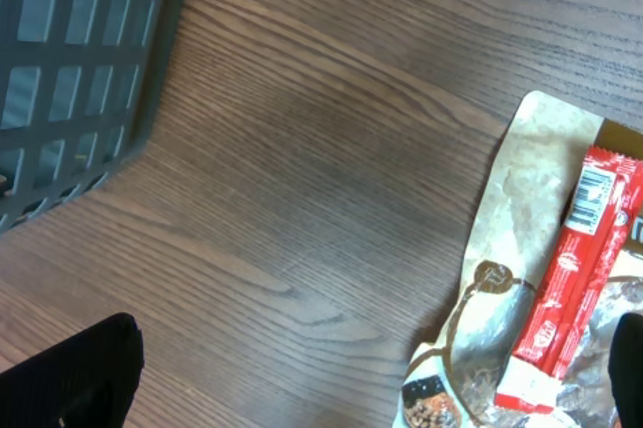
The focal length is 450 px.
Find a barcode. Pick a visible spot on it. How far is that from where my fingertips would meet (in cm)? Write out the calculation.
Where the fingertips would meet: at (362, 339), depth ≈ 9.5 cm
Barcode: at (596, 179), depth ≈ 21.9 cm
Ahead = object depth - fingertip depth = 21.9 - 9.5 = 12.4 cm
Right of the fingertips ≈ 11.4 cm
Down from the fingertips ≈ -3.5 cm
Distance = sqrt(ahead^2 + right^2 + down^2) = sqrt(12.4^2 + 11.4^2 + (-3.5)^2) = 17.2 cm
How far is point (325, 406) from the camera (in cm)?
32.5
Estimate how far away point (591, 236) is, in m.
0.225
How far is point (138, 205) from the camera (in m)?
0.319
